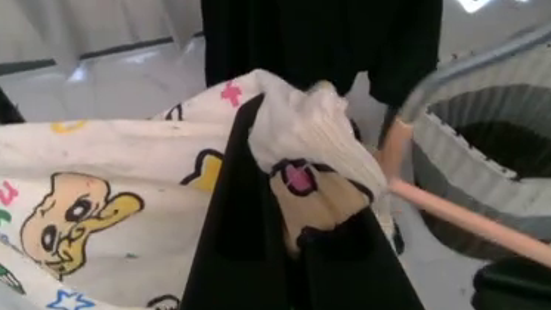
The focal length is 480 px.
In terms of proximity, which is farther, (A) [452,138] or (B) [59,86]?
(B) [59,86]

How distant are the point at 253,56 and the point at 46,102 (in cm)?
101.7

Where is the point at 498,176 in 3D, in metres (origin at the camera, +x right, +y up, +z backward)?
(0.393, -0.037, -0.886)

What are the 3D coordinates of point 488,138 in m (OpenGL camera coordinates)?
(0.540, 0.045, -1.270)

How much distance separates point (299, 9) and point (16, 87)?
127.9 cm

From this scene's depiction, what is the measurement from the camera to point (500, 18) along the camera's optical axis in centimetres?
165.5

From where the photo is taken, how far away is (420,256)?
1253 millimetres

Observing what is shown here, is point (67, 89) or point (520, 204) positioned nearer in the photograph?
point (520, 204)

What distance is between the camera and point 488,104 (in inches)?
46.05

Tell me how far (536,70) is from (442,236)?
447 millimetres

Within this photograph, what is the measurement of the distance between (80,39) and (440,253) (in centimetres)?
126.9

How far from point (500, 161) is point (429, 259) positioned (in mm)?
318

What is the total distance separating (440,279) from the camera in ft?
4.024

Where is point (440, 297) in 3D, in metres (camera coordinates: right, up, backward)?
(0.393, -0.341, -1.206)

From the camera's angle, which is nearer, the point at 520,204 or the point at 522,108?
the point at 520,204

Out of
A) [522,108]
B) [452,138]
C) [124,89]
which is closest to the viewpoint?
[452,138]

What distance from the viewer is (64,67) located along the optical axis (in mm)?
1523

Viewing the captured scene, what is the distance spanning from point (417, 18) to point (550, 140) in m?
0.831

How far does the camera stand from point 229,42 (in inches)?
32.19

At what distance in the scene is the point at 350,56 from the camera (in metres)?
0.667

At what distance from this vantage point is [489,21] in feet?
5.410

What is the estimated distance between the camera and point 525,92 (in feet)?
3.719

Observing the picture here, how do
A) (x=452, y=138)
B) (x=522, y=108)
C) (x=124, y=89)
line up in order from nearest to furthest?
1. (x=452, y=138)
2. (x=522, y=108)
3. (x=124, y=89)
